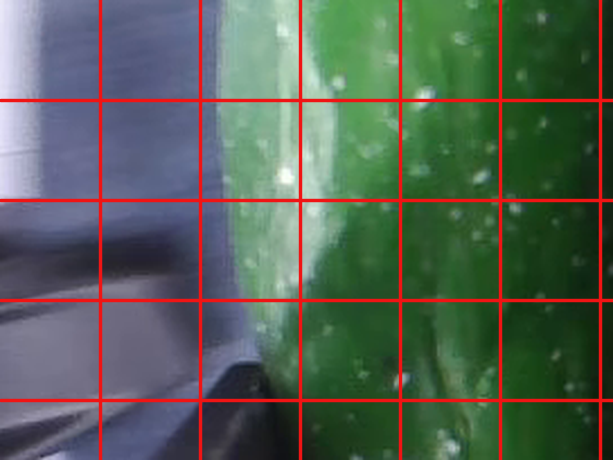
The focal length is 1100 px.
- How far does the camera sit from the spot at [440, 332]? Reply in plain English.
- I'd say 98 mm.
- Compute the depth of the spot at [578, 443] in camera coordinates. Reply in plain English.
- Estimated at 101 mm.
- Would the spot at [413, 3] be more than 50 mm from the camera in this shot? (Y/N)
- Y
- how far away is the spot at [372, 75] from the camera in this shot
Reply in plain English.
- I'd estimate 95 mm.
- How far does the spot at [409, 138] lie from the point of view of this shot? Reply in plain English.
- The camera is 95 mm from the spot at [409, 138].
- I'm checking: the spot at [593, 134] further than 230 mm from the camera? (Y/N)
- N
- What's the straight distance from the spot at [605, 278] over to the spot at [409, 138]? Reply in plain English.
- They're about 24 mm apart.
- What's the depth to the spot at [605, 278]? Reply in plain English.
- Maybe 101 mm.
